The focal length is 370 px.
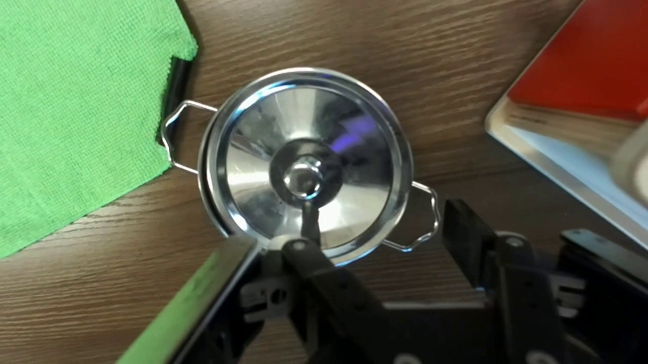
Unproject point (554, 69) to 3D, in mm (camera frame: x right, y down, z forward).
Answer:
(91, -45, 147)

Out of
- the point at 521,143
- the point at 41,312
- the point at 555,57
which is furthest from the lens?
the point at 41,312

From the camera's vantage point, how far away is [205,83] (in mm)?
209

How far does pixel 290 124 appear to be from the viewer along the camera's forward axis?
18.5 centimetres

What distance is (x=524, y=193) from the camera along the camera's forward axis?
202mm

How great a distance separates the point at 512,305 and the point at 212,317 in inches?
2.78

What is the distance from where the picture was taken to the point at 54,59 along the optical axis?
0.214 meters

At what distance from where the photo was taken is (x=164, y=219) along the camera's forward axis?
23.9 centimetres

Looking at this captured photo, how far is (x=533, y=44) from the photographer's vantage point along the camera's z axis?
18.1 centimetres

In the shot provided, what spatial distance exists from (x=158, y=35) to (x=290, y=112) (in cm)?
8.8

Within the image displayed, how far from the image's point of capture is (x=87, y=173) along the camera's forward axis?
0.234 m

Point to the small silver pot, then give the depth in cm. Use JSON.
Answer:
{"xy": [203, 187], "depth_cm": 19.9}

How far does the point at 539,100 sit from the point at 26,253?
0.324m

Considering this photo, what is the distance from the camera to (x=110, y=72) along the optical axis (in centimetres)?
21.3

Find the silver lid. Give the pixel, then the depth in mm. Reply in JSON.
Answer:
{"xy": [354, 197], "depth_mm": 196}

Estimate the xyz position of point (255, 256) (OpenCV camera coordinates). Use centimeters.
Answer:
(-2.2, 2.3, 11.7)

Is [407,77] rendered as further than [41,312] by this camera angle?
No

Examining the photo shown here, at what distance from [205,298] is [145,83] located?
0.161 meters

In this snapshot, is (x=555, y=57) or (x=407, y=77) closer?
(x=555, y=57)
